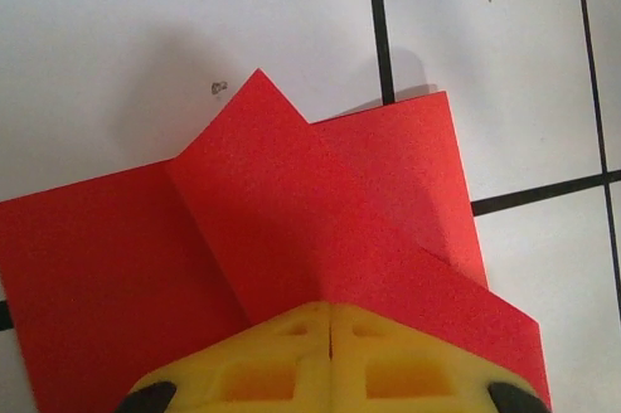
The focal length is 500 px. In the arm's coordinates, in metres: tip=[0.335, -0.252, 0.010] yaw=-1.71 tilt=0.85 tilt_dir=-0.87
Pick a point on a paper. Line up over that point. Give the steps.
Paper: at (294, 209)
Spot straight below the gripper: (313, 327)
Offset right in the picture ≈ -0.010 m
Offset up in the picture ≈ 0.022 m
Picture right, in the arm's axes = (cos(yaw), sin(yaw)) = (cos(-1.71), sin(-1.71)) = (-0.139, -0.990)
Picture up, in the arm's axes = (-sin(yaw), cos(yaw)) = (0.990, -0.139)
Move = offset right × picture right + offset up × picture up = -0.010 × (-0.139, -0.990) + 0.022 × (0.990, -0.139) = (0.023, 0.007) m
New position = tip + move = (0.335, -0.252) + (0.023, 0.007) = (0.358, -0.245) m
Length of the move = √(0.023² + 0.007²) = 0.024 m
Lined up already (within 0.02 m)? 0.024 ≥ 0.02, so no
